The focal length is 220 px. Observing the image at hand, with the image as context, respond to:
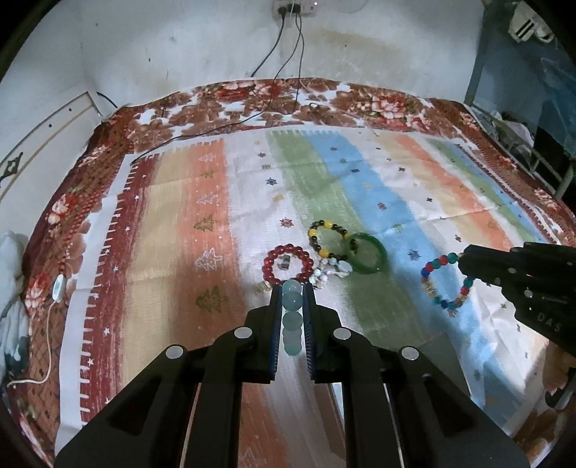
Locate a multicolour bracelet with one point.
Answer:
(447, 281)

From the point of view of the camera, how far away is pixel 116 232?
331 millimetres

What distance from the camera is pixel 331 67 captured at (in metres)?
0.805

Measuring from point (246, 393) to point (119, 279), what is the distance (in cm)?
25.6

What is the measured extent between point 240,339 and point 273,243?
267 millimetres

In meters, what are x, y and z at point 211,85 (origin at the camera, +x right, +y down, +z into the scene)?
(-0.342, -0.659, 0.775)

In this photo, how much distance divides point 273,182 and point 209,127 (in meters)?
0.358

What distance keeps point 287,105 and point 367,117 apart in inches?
12.27

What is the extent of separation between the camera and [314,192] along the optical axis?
1.378ft

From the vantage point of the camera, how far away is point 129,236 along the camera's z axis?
0.329 meters

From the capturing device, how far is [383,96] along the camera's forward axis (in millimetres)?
784

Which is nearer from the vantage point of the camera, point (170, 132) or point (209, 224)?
point (209, 224)

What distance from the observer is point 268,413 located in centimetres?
17.4

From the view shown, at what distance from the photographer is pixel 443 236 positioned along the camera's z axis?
0.359 meters

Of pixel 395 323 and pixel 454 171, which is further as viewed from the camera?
pixel 454 171

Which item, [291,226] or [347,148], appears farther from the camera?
[347,148]

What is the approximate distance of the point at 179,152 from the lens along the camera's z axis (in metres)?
0.509

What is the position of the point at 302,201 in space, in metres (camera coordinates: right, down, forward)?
(0.027, -0.060, 0.402)
